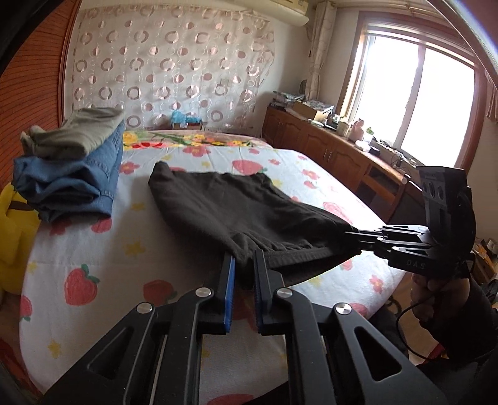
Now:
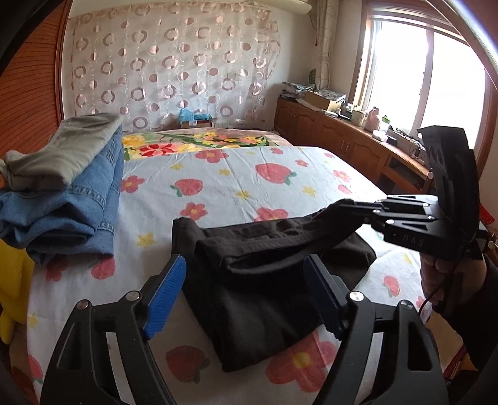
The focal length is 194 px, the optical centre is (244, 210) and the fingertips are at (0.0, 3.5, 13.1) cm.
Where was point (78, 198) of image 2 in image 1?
[91, 166]
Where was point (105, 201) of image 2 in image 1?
[109, 174]
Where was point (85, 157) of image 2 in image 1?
[99, 138]
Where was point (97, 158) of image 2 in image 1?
[106, 142]
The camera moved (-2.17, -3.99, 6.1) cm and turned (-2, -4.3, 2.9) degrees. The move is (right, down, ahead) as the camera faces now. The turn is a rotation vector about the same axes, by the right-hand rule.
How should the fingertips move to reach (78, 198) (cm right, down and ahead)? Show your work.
In image 1: (91, 166)
Lens distortion: too large to triangulate
Estimated depth: about 13.1 cm
Right of the camera: about -15.6 cm
Down from the camera: about -1.1 cm
Offset = (right, down, depth) - fingertips = (-15.6, -1.1, 13.1) - (0.0, 3.5, 13.1) = (-15.6, -4.6, 0.0) cm
Is that point where the fingertips would close? no
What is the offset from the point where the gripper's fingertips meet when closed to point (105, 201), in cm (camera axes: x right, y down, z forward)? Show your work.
In image 1: (109, 174)
Lens distortion: too large to triangulate
Estimated depth: about 17.4 cm
Right of the camera: about -15.4 cm
Down from the camera: about -1.0 cm
Offset = (right, down, depth) - fingertips = (-15.4, -1.0, 17.4) - (0.0, 3.5, 13.1) = (-15.4, -4.5, 4.3) cm
Is that point where the fingertips would close? no
